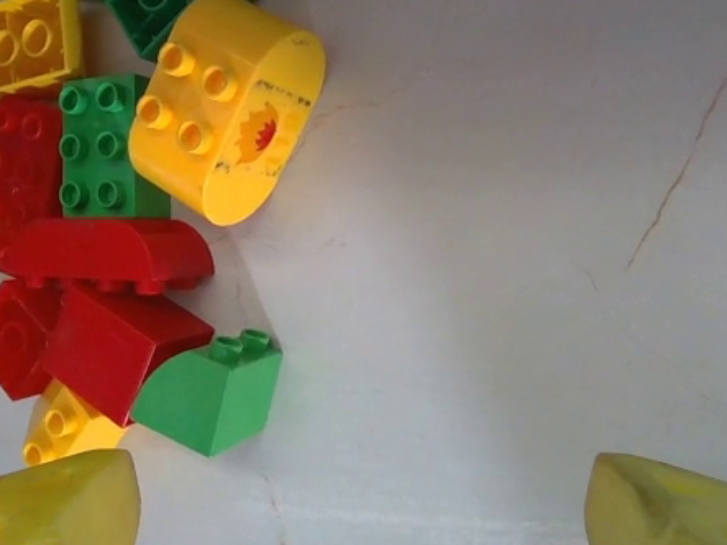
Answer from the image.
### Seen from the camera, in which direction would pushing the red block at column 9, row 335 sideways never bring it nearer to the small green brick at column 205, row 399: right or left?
Left

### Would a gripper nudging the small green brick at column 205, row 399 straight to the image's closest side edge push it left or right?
Left

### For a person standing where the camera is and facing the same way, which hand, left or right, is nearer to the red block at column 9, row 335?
Left

